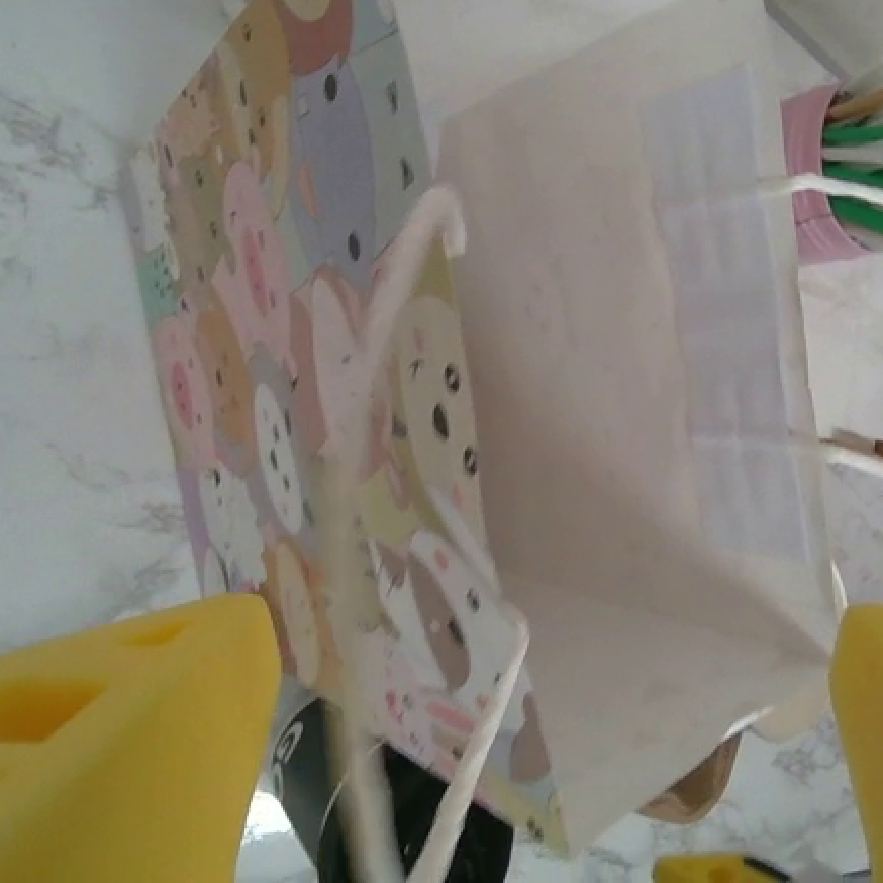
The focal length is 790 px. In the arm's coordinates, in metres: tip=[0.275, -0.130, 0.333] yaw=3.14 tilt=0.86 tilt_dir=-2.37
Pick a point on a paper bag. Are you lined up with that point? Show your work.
Paper bag: at (595, 73)
Where the gripper would land, going straight down: (89, 487)
Error right in the image ≈ 0.107 m
Error up in the image ≈ 0.142 m
Image right, in the arm's axes = (cos(yaw), sin(yaw)) = (cos(3.14), sin(3.14)) = (-1.000, 0.002)
Image up, in the arm's axes = (-sin(yaw), cos(yaw)) = (-0.002, -1.000)
Move = error right × image right + error up × image up = 0.107 × (-1.000, 0.002) + 0.142 × (-0.002, -1.000) = (-0.107, -0.142) m
Goal = tip + move = (0.275, -0.130) + (-0.107, -0.142) = (0.168, -0.272) m
Length of the move = √((-0.107)² + (-0.142)²) = 0.178 m
Lined up (within 0.02 m)? 0.178 ≥ 0.02, so no
